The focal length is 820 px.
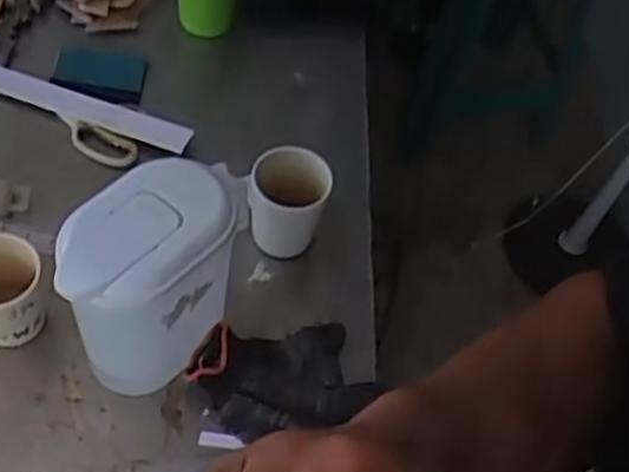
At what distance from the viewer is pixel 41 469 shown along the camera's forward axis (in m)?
0.665

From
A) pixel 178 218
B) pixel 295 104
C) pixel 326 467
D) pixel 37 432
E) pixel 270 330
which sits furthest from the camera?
pixel 295 104

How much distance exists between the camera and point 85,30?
1018 millimetres

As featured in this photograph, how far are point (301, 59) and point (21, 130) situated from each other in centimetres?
33.5

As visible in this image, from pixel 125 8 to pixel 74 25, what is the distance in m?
0.066

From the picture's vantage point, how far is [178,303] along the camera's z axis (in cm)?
62.6

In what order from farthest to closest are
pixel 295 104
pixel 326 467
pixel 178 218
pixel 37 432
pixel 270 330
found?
pixel 295 104, pixel 270 330, pixel 37 432, pixel 178 218, pixel 326 467

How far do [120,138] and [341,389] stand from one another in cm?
37.5

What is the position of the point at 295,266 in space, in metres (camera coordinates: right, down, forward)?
(-0.020, 0.031, 0.829)

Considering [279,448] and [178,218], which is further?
[178,218]

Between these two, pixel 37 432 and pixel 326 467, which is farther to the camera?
pixel 37 432

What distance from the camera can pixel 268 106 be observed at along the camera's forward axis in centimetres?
102.9

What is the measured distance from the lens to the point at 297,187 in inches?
31.26

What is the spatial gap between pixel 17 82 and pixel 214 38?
0.769ft

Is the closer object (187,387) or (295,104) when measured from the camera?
(187,387)

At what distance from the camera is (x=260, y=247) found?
82.3 cm

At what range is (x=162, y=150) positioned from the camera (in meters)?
0.899

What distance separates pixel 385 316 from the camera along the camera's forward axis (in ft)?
5.689

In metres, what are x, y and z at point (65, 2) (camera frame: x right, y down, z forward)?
(-0.311, -0.288, 1.031)

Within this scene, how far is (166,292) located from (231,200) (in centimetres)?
9.0

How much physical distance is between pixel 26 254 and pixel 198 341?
17.3 centimetres

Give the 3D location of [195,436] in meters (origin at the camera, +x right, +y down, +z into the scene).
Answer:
(-0.105, 0.176, 0.706)

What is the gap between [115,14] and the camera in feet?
3.356
